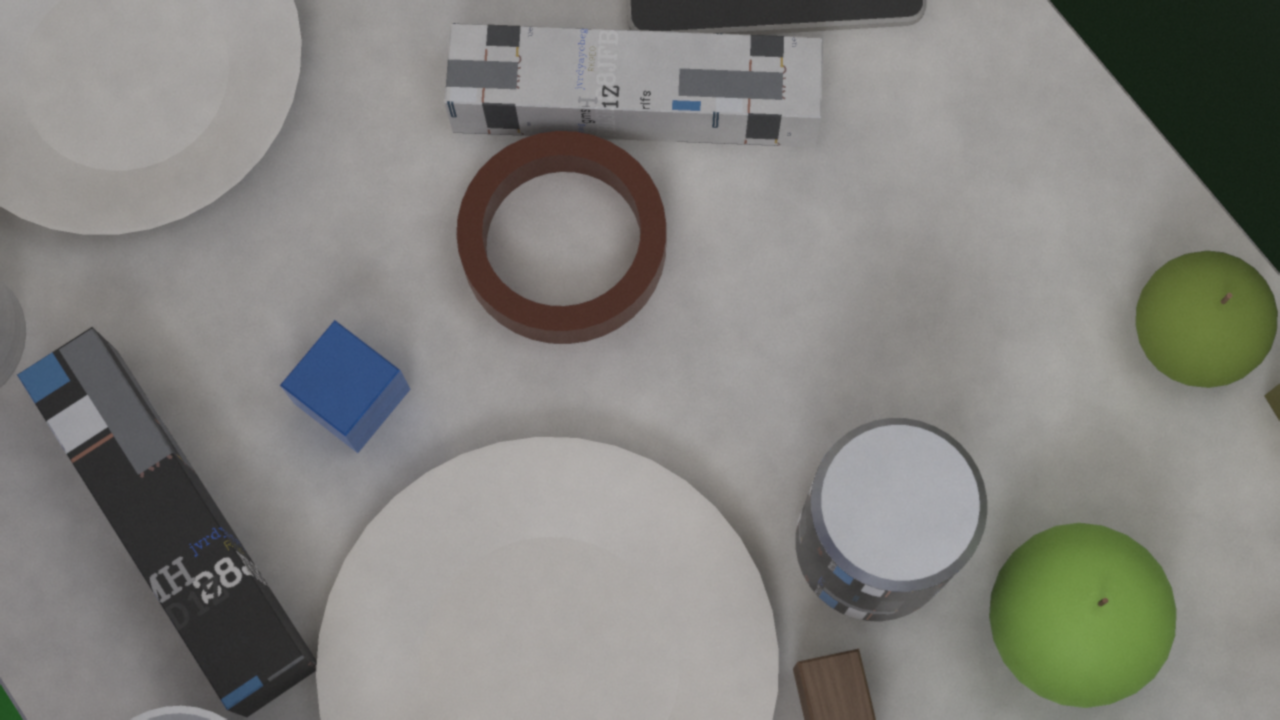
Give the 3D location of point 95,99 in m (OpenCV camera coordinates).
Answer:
(-0.272, -0.130, 0.985)

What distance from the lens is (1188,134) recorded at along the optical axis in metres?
1.354

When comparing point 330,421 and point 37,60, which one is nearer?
point 330,421

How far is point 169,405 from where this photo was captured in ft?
3.113

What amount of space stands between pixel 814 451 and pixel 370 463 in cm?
21.2

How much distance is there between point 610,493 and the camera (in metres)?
0.923

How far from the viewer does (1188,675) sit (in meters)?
0.911

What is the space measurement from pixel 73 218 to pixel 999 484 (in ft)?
1.517

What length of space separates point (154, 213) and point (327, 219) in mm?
83

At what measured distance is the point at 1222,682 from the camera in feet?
2.986

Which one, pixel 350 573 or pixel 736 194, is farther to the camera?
pixel 736 194

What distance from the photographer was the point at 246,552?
92.6 cm

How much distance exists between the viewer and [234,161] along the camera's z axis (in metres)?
0.960

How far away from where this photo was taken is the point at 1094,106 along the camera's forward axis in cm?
98.2

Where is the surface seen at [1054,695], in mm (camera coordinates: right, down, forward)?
(182, 147, 864)

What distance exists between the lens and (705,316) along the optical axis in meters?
0.957

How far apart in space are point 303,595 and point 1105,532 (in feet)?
1.212

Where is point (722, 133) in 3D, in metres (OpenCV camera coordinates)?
(0.040, -0.111, 0.965)

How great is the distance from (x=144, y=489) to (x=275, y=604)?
0.259ft

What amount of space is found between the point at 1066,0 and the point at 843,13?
1.501ft
